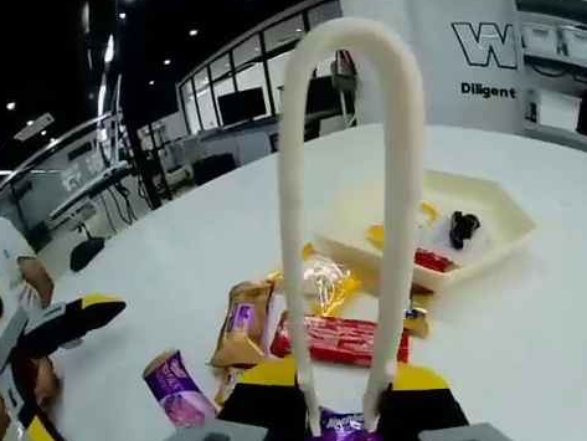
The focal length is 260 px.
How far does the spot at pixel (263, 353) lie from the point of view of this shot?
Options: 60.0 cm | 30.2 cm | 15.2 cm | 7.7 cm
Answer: 15.2 cm
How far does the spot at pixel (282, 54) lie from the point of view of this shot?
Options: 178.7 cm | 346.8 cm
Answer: 346.8 cm
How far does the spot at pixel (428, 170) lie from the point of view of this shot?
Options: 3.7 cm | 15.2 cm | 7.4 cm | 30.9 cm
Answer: 30.9 cm
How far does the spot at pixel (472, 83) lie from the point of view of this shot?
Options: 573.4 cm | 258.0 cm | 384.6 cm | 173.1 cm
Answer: 173.1 cm
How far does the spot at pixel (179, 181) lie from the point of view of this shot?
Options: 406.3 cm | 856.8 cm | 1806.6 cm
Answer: 406.3 cm
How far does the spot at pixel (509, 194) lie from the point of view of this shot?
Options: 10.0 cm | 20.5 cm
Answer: 20.5 cm
